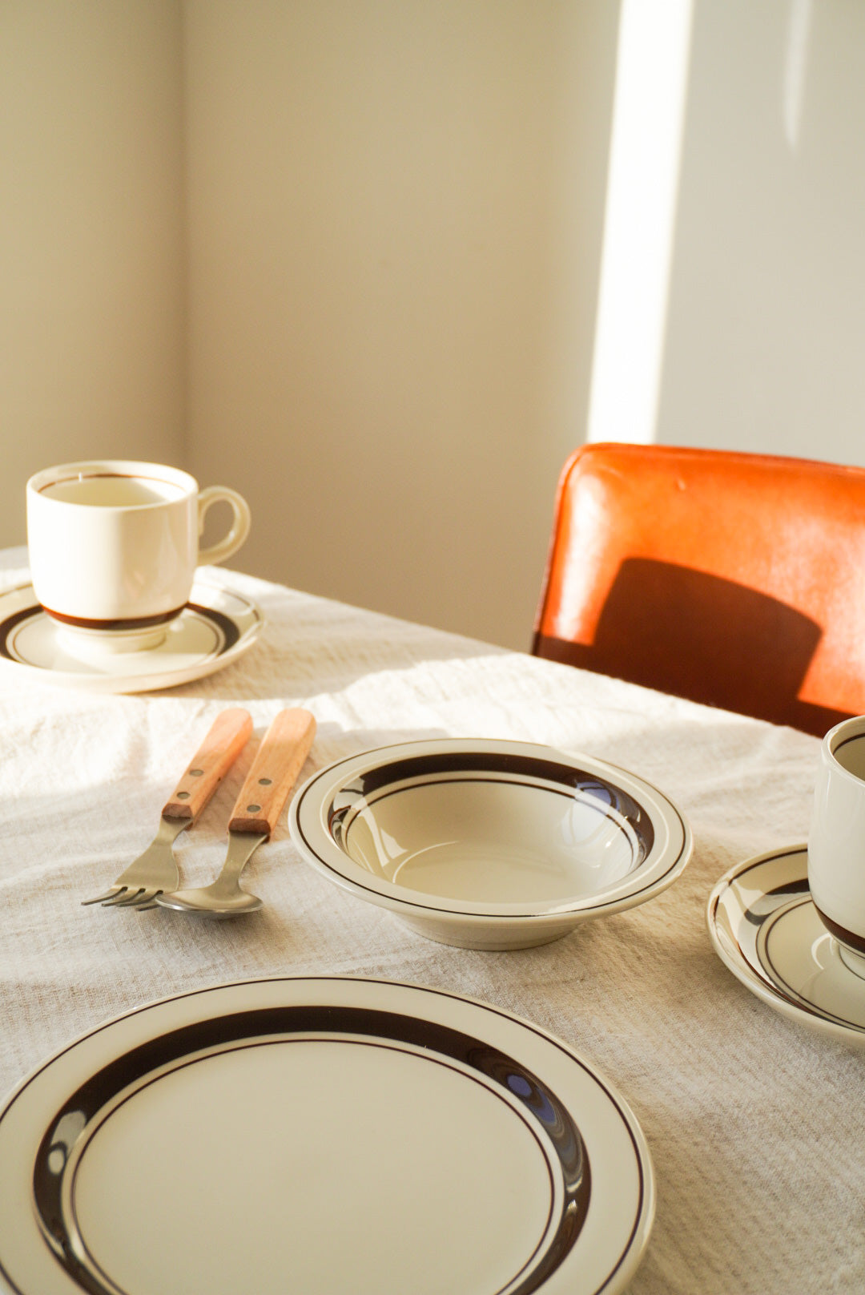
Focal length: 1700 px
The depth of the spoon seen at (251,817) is 0.751 m.
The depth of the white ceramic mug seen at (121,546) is 0.893 m.
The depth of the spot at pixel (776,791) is 0.830 m.
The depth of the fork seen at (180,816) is 0.757 m.
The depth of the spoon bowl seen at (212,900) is 0.692 m.
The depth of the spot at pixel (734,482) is 1.123 m.
